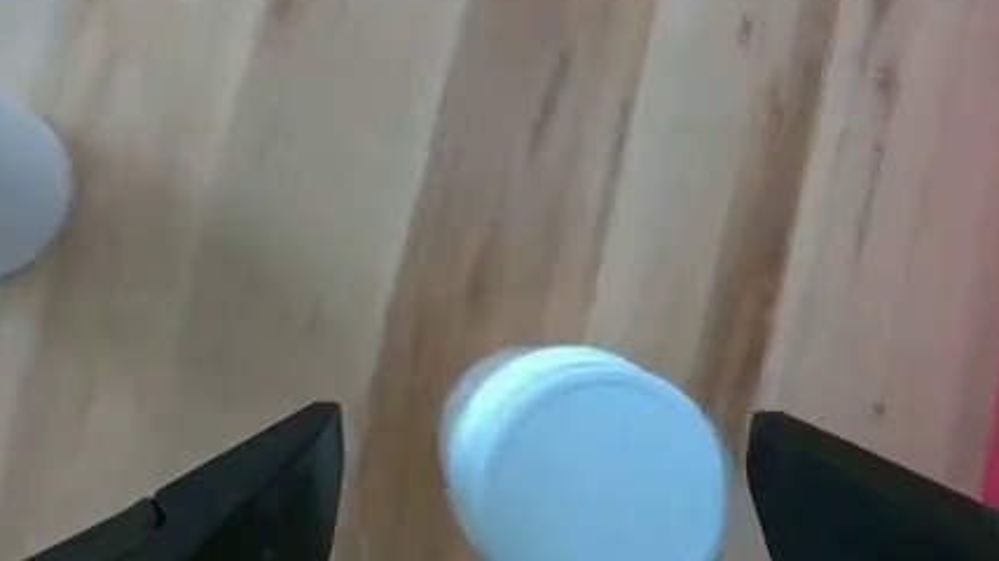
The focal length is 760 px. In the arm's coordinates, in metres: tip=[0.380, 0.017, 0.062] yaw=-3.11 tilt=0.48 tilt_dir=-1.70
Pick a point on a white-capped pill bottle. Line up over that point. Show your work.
White-capped pill bottle: pixel (583, 482)
Going straight down, the gripper lands at: (559, 448)
Gap right in the image ~ 0.002 m
Gap up in the image ~ -0.004 m
Image right, in the arm's axes = (cos(yaw), sin(yaw)) = (cos(-3.11), sin(-3.11)) = (-1.000, -0.032)
Image up, in the arm's axes = (-sin(yaw), cos(yaw)) = (0.032, -1.000)
Move = gap right * image right + gap up * image up = 0.002 * (-1.000, -0.032) + (-0.004) * (0.032, -1.000) = (-0.002, 0.004) m
Target = tip + move = (0.380, 0.017) + (-0.002, 0.004) = (0.378, 0.021) m
Distance to move = sqrt((-0.002)**2 + 0.004**2) = 0.004 m
Lined up already (within 0.02 m)? 0.004 < 0.02, so yes
